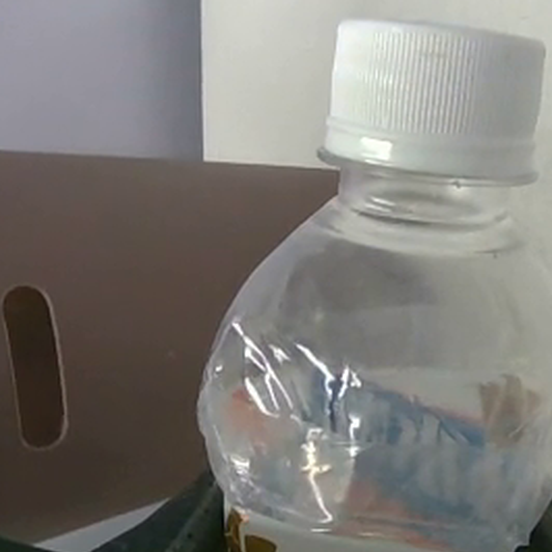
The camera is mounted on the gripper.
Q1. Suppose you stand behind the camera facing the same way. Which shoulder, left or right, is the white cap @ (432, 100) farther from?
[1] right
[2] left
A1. [2]

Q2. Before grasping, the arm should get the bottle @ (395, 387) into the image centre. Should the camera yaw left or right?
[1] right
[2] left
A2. [1]

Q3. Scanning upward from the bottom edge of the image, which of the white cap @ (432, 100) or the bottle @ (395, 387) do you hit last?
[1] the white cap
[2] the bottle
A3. [1]

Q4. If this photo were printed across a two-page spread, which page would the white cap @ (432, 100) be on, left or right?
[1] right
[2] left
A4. [1]

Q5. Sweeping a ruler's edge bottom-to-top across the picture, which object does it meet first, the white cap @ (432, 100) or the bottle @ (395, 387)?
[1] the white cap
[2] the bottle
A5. [2]

